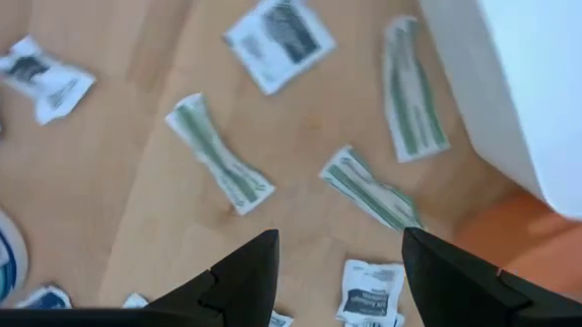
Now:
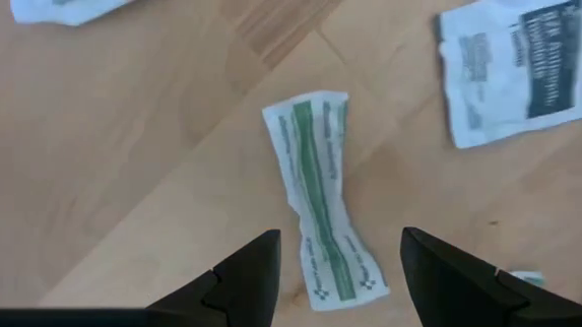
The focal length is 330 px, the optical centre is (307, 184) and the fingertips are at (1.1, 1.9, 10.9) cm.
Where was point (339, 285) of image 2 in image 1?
[246, 194]
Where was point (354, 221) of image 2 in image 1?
[239, 155]
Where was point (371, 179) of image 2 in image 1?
[235, 130]
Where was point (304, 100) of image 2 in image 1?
[180, 104]
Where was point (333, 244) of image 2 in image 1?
[230, 171]
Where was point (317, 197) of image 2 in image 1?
[212, 151]
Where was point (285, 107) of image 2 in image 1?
[174, 112]
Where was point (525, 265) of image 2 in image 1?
[347, 143]
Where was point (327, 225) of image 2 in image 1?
[221, 162]
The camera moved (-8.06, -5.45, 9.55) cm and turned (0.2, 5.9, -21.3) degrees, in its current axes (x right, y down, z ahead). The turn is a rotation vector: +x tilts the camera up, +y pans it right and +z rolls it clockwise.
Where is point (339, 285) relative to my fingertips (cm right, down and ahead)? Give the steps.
In image 1: (246, 194)
Lens distortion: small
Without the rotation = (246, 194) rotated by (-0.2, -5.9, 21.3) degrees = (211, 166)
Shift in x = 211 − 339 = -128 px
Pixels from centre = 211 − 307 = -96 px
Depth = (focal length × move right − pixels from centre × move ahead) / shift = (330 × (-8.06) − (-96) × 9.55) / (-128) = (-2659.8 − (-916.8)) / (-128) = -1743 / (-128) = 13.6 cm
Right of the camera = (x − centre x) × depth / focal length = (339 − 307) × 13.6 / 330 = 1.3 cm
Down from the camera = (y − centre y) × depth / focal length = (285 − 184) × 13.6 / 330 = 4.2 cm
Offset = (right, down, depth) − fingertips = (1.3, 4.2, 13.6) − (1.1, 1.9, 10.9) = (0.2, 2.3, 2.7) cm
Between the fingers? no
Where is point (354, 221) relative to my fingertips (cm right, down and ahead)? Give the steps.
In image 1: (239, 155)
Lens distortion: small
Without the rotation = (239, 155) rotated by (-0.2, -5.9, 21.3) degrees = (219, 126)
Shift in x = 219 − 354 = -135 px
Pixels from centre = 219 − 307 = -88 px
Depth = (focal length × move right − pixels from centre × move ahead) / shift = (330 × (-8.06) − (-88) × 9.55) / (-135) = (-2659.8 − (-840.4)) / (-135) = -1819.4 / (-135) = 13.5 cm
Right of the camera = (x − centre x) × depth / focal length = (354 − 307) × 13.5 / 330 = 1.9 cm
Down from the camera = (y − centre y) × depth / focal length = (221 − 184) × 13.5 / 330 = 1.5 cm
Offset = (right, down, depth) − fingertips = (1.9, 1.5, 13.5) − (1.1, 1.9, 10.9) = (0.8, -0.4, 2.6) cm
Between the fingers? no
